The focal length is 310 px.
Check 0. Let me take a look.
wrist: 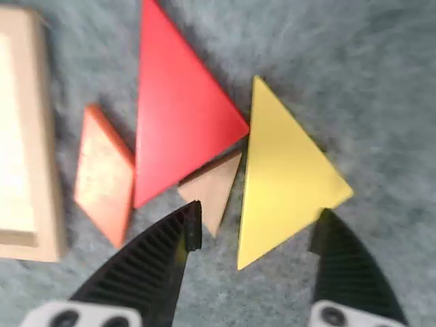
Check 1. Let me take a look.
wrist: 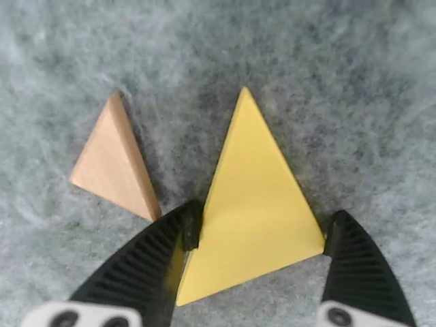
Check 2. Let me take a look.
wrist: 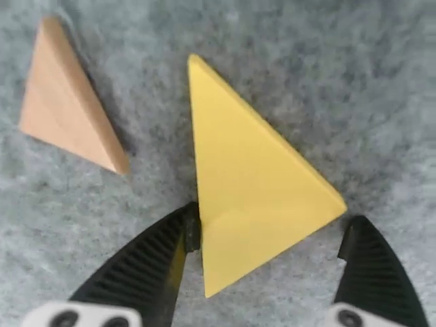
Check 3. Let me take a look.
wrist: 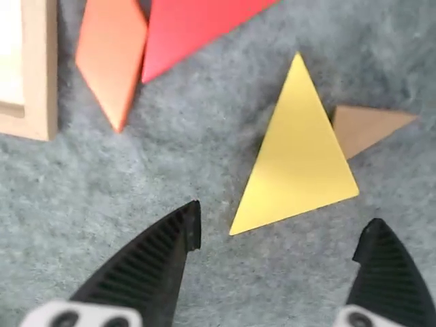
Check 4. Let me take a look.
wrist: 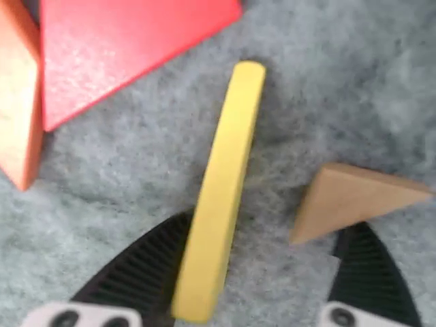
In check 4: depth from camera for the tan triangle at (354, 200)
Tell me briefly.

Somewhere near 97 millimeters.

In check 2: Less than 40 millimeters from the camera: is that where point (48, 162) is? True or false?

False

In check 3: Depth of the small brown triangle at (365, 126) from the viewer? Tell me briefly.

Maybe 140 millimeters.

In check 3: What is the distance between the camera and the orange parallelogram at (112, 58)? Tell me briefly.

It's 134 millimeters away.

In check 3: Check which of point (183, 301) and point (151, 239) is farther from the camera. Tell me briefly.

I think point (183, 301).

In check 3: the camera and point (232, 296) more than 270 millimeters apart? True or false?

False

